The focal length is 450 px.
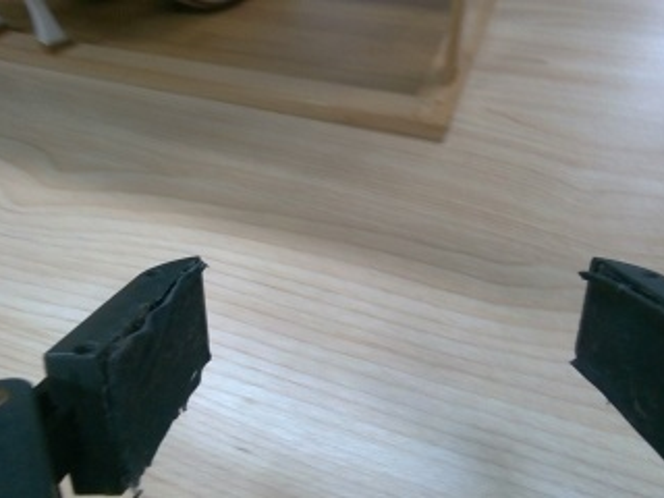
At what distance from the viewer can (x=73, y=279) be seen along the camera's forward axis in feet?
0.594

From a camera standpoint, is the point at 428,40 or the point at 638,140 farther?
the point at 428,40

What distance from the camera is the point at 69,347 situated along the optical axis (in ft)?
0.205

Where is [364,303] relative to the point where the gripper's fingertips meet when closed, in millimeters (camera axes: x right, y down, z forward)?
(-2, 11, 51)

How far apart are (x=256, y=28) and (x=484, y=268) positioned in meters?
0.226

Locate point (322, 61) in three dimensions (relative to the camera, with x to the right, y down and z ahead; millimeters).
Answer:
(-5, -110, 264)

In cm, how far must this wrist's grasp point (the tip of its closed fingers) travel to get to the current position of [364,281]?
5.7

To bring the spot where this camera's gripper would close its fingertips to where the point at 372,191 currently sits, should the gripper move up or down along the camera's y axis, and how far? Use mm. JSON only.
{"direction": "up", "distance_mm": 34}

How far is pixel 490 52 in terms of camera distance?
10.38 inches

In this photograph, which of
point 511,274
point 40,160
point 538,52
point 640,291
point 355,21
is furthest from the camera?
point 355,21

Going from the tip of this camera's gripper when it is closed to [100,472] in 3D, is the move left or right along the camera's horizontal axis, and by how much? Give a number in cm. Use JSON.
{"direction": "left", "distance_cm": 4.6}

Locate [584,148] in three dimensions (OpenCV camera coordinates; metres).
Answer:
(0.119, -0.047, 0.205)

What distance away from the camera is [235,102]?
0.249m

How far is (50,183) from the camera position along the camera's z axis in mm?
219

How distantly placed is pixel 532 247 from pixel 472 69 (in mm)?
130

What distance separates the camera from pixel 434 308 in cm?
15.9

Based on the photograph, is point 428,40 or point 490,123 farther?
point 428,40

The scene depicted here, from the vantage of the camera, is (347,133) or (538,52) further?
(538,52)

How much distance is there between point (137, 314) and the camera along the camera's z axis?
0.234 ft

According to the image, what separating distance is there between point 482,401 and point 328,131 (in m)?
0.147

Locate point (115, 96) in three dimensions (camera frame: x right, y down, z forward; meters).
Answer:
(-0.124, -0.088, 0.262)

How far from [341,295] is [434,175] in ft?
0.247

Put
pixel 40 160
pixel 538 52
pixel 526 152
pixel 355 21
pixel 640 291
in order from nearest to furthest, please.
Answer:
pixel 640 291
pixel 526 152
pixel 40 160
pixel 538 52
pixel 355 21

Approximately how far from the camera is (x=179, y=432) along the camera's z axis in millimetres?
140

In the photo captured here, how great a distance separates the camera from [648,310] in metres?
0.072

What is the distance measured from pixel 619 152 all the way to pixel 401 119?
0.102m

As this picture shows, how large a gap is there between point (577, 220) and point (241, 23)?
0.243 meters
